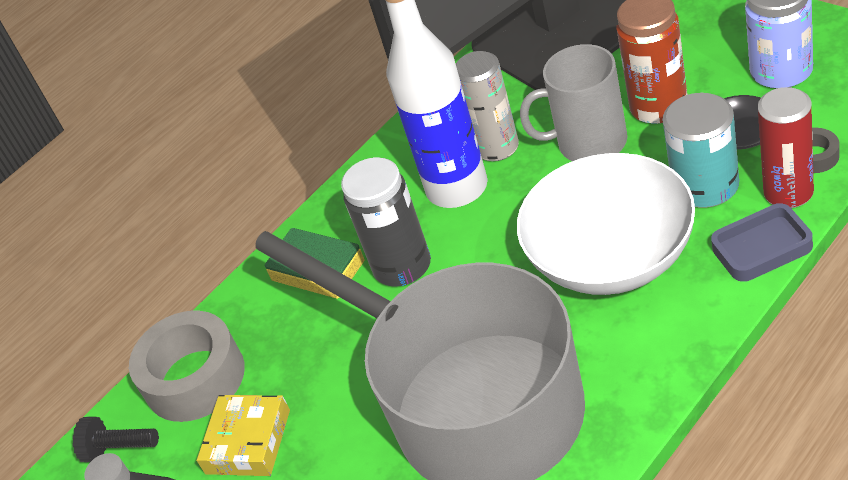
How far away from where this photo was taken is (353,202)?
1384mm

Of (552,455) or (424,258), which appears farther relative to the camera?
(424,258)

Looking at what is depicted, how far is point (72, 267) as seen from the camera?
116.48 inches

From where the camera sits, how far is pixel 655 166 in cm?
142.7

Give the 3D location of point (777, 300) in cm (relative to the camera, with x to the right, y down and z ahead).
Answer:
(36.3, 6.2, 134.7)

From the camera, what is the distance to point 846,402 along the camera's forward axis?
88.95 inches

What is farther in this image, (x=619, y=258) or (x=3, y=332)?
(x=3, y=332)

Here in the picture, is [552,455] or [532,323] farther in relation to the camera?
[532,323]

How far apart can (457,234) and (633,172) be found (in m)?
0.213

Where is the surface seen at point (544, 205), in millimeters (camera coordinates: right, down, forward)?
(133, -38, 1453)

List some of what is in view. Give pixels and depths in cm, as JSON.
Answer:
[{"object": "bowl", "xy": [606, 222], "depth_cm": 146.0}, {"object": "pot", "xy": [466, 366], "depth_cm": 137.1}]

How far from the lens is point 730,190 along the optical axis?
1436mm

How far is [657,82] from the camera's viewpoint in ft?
4.927

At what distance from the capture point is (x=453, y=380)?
136.2cm

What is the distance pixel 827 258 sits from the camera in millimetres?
2479

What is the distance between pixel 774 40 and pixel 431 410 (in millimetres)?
578

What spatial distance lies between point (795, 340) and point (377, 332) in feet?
4.256

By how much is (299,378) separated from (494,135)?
14.54 inches
